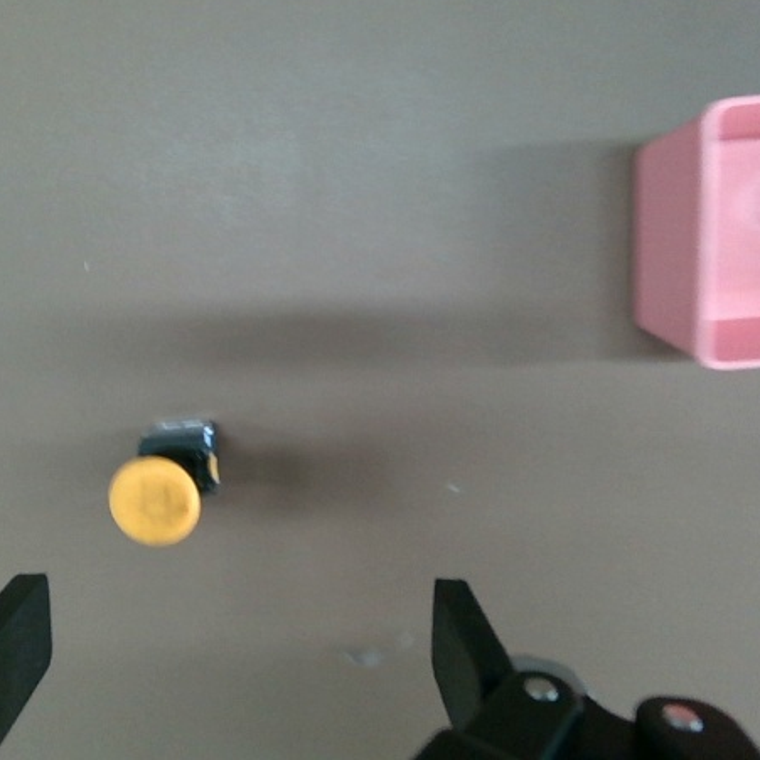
lateral/vertical alignment correction for the pink box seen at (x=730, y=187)
[A] left by 9.2 inches / up by 5.0 inches [B] right by 9.2 inches / down by 5.0 inches [C] left by 9.2 inches / down by 5.0 inches [D] right by 9.2 inches / up by 5.0 inches
D

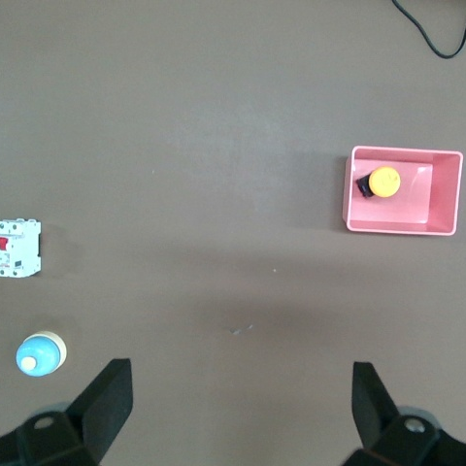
lateral/vertical alignment correction for the yellow button
[A] left by 6.3 inches / up by 3.6 inches [B] left by 6.3 inches / down by 3.6 inches [C] right by 6.3 inches / up by 3.6 inches [D] right by 6.3 inches / down by 3.6 inches
C

